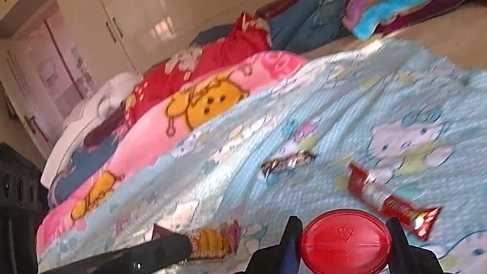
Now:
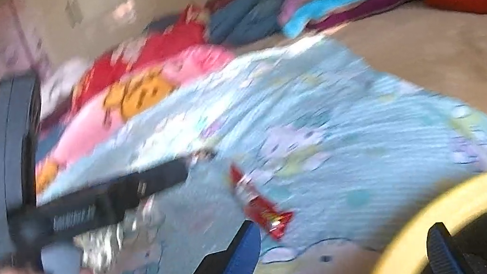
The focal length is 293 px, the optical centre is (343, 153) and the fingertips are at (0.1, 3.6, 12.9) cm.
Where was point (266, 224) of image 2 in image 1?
[410, 222]
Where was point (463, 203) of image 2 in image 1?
out of view
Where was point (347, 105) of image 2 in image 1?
[456, 100]
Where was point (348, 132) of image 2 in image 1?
[464, 127]
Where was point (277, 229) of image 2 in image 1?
[423, 227]
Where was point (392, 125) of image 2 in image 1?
out of view
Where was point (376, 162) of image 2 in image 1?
out of view
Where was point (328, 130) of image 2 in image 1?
[443, 126]
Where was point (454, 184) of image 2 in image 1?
out of view
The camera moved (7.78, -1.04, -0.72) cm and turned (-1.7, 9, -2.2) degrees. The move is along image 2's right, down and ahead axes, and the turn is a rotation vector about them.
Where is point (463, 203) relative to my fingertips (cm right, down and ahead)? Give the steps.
Same point in image 1: out of view, so can't triangulate
Depth by eye ≈ 19.1 cm
Right of the camera ≈ 8.4 cm
Down from the camera ≈ 3.5 cm
Offset = (right, down, depth) − fingertips = (8.4, 3.5, 19.1) − (0.1, 3.6, 12.9) = (8.3, -0.1, 6.2) cm
Would the fingertips close on that exact spot? no
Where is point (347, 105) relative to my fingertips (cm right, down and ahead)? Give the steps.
Same point in image 1: (456, 100)
Lens distortion: too large to triangulate
Depth by eye ≈ 34.0 cm
Right of the camera = (x − centre x) × depth ÷ focal length = (347 − 343) × 34.0 ÷ 293 = 0.5 cm
Down from the camera = (y − centre y) × depth ÷ focal length = (105 − 153) × 34.0 ÷ 293 = -5.6 cm
Offset = (right, down, depth) − fingertips = (0.5, -5.6, 34.0) − (0.1, 3.6, 12.9) = (0.4, -9.2, 21.1) cm
Would the fingertips close on that exact spot? no
